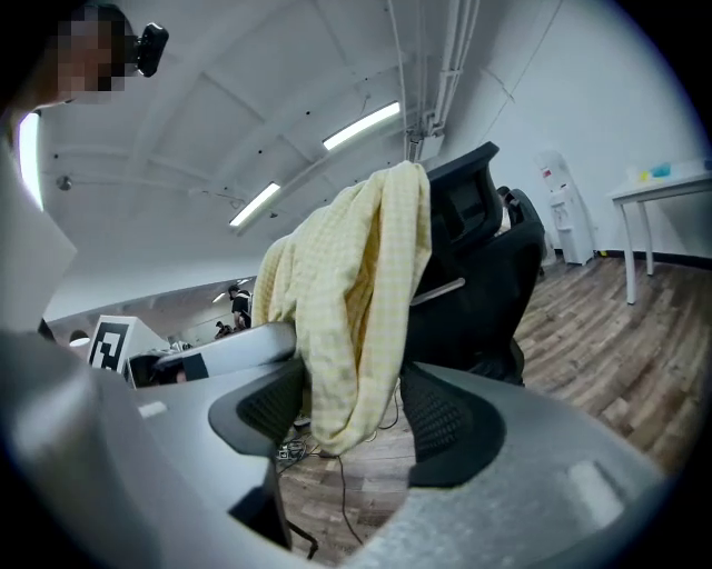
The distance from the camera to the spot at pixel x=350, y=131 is 187 centimeters.
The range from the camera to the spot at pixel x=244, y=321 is 218 centimeters.
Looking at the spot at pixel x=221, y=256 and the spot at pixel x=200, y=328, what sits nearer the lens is the spot at pixel x=221, y=256.
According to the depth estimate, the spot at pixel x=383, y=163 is 397 centimeters from the camera.
